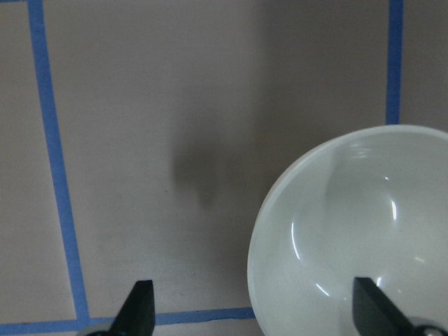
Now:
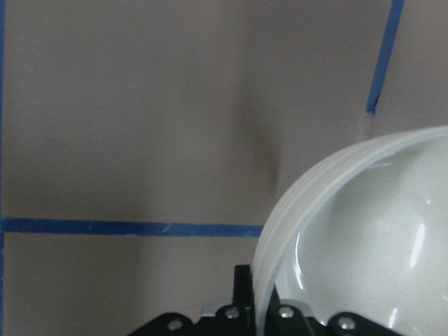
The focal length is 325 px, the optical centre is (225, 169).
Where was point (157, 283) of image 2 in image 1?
out of view
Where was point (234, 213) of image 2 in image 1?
out of view
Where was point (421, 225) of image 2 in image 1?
out of view
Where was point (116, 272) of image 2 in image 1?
out of view
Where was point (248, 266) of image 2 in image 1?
on the gripper
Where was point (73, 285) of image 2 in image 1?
out of view
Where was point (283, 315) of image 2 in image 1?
on the gripper
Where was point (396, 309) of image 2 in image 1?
out of view
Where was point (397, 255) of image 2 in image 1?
out of view
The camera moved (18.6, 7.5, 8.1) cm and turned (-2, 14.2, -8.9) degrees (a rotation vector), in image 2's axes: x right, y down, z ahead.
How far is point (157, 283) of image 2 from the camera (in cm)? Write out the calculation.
In image 1: out of view, so can't triangulate
Depth ≈ 23.4 cm
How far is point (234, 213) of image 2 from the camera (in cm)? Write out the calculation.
In image 1: out of view, so can't triangulate
Depth ≈ 23.5 cm
